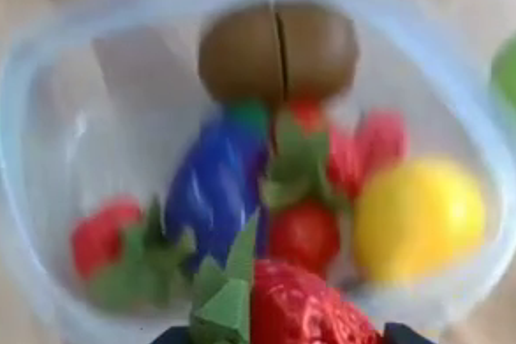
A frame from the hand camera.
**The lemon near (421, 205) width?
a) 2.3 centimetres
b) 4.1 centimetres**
b)

